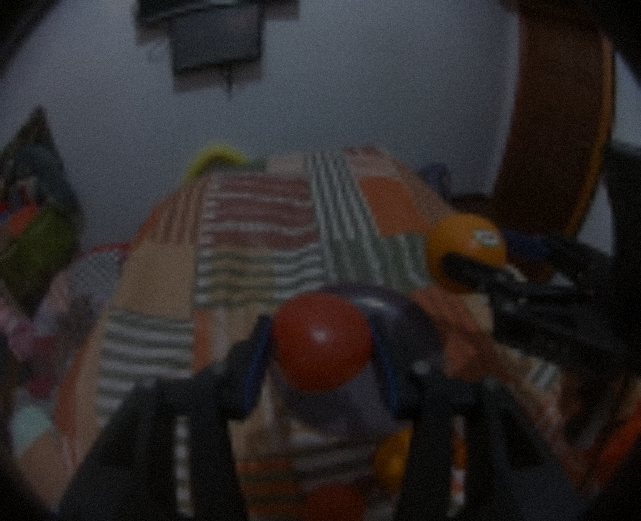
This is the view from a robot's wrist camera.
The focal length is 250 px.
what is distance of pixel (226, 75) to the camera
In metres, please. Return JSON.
{"result_m": 0.798}
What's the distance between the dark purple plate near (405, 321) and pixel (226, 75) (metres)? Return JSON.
{"result_m": 1.139}
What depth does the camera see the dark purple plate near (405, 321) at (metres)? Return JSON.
{"result_m": 0.278}
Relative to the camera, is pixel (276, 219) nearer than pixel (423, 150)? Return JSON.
{"result": true}
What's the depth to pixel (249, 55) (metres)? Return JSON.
{"result_m": 0.726}
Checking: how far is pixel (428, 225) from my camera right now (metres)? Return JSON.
{"result_m": 0.440}
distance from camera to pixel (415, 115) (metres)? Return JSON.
{"result_m": 1.196}
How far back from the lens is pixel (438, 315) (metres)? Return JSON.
{"result_m": 0.289}
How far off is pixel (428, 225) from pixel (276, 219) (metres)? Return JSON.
{"result_m": 0.283}
